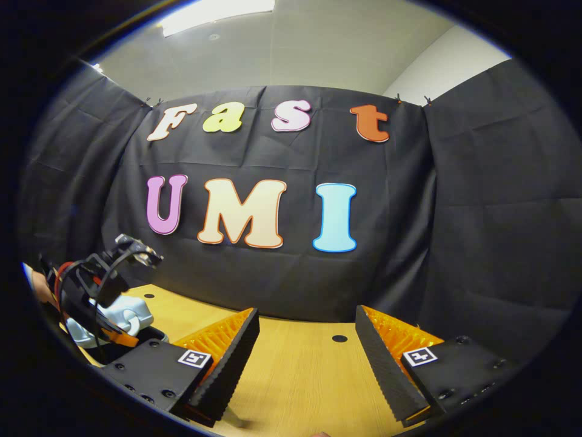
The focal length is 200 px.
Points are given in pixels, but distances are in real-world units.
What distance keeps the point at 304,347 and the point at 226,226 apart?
58.4 cm

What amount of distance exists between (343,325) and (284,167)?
0.781 metres

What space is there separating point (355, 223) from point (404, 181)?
1.045 feet

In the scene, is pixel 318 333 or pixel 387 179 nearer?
pixel 318 333

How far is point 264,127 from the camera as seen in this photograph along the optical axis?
0.817 meters

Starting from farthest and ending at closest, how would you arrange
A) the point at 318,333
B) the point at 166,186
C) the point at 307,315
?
1. the point at 166,186
2. the point at 307,315
3. the point at 318,333

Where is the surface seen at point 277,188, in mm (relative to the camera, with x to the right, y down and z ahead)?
(-56, -137, 771)

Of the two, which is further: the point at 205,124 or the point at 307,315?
the point at 205,124

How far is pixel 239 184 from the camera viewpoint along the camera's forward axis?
773 millimetres

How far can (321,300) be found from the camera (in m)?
0.699

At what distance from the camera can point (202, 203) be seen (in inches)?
29.95

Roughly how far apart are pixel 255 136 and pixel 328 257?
0.680 metres

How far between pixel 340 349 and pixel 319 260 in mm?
384

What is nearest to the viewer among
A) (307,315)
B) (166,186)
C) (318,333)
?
(318,333)

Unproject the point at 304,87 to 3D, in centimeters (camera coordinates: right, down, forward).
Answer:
(5.1, -83.6, 84.7)

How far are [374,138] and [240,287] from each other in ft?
3.144

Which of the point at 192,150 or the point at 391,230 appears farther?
the point at 192,150

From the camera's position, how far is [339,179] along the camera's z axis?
0.760m

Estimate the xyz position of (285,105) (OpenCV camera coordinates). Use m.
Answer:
(-0.043, -0.648, 0.830)

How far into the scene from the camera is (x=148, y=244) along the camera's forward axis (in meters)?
0.750

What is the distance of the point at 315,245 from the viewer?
72.1 centimetres

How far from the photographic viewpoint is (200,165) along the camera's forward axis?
789mm

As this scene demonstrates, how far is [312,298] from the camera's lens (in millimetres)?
702
